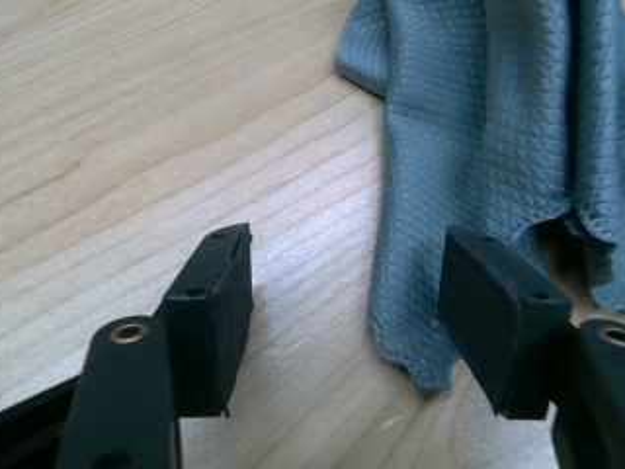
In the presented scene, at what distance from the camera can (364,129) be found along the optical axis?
0.465 feet

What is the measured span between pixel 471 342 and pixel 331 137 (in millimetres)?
83

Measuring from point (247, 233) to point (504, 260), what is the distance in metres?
0.053

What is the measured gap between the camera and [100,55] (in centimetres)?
15.7

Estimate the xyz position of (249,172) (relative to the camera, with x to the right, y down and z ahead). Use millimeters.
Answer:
(-20, -19, 130)

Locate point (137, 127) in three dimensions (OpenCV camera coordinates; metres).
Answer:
(-0.058, -0.035, 0.139)

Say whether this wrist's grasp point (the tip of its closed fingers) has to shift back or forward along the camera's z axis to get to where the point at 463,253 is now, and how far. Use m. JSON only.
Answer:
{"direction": "back", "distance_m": 0.030}

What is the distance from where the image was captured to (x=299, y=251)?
0.117m

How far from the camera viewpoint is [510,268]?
0.242 ft

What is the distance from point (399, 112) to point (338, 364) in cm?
8.4

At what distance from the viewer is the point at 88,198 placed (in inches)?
4.87

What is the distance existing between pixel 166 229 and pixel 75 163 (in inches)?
1.60

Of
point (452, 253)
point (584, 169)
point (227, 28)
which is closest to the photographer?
point (452, 253)

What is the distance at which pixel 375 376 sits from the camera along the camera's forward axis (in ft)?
0.328

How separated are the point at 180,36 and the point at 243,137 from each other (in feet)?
0.201

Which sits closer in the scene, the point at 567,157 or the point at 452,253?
the point at 452,253

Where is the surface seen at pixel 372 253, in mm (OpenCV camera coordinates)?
(16, 5, 117)

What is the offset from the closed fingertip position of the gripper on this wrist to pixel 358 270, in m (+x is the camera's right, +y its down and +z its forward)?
(0.004, 0.003, 0.002)

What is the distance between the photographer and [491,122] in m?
0.124

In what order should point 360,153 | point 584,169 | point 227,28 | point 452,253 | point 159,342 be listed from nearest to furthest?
point 159,342
point 452,253
point 584,169
point 360,153
point 227,28

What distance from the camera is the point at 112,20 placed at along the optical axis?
16.9 centimetres

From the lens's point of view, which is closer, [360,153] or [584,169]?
[584,169]

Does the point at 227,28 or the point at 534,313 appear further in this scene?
the point at 227,28

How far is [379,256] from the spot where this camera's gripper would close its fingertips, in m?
0.010

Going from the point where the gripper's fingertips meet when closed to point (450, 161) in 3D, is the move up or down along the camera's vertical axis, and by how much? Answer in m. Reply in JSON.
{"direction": "up", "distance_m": 0.029}

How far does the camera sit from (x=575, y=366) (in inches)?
2.44

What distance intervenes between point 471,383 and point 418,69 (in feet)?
0.328
